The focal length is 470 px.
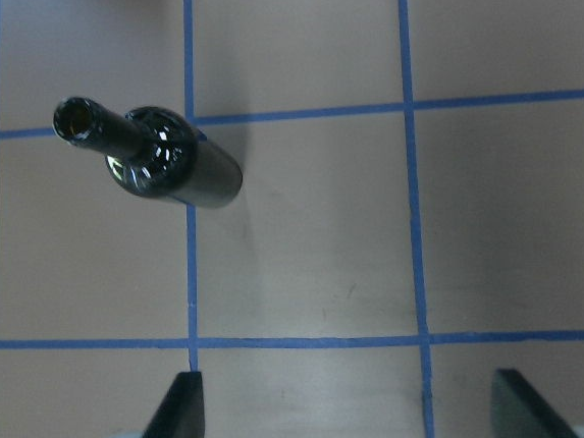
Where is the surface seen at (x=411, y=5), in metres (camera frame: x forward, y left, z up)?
(0.499, -0.128, 0.230)

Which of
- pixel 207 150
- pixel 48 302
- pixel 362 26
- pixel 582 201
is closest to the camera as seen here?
pixel 207 150

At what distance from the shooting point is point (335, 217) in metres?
0.498

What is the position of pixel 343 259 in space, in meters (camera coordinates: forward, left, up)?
(0.494, -0.055, -0.042)

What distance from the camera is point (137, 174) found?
34.2 cm

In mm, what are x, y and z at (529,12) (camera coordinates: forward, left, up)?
(481, -249, 217)

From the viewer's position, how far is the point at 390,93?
49.7cm

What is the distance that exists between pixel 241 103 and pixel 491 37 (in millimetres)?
277

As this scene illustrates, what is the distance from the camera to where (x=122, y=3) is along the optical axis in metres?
0.549

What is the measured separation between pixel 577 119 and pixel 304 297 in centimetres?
33.5

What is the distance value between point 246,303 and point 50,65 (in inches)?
14.21

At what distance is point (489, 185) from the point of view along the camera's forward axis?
47.6 cm

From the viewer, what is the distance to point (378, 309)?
1.592 ft

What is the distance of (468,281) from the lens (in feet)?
1.555

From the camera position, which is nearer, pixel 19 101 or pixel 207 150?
pixel 207 150

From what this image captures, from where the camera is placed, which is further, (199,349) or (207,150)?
(199,349)

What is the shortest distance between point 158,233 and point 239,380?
18.0 centimetres

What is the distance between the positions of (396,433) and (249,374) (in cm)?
16.1

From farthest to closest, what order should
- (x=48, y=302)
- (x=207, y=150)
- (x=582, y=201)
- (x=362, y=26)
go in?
(x=48, y=302) > (x=362, y=26) > (x=582, y=201) > (x=207, y=150)

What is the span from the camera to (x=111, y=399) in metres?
0.521

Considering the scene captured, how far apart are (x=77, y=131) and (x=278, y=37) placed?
309 mm

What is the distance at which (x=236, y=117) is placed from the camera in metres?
0.521

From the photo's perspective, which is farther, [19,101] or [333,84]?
[19,101]
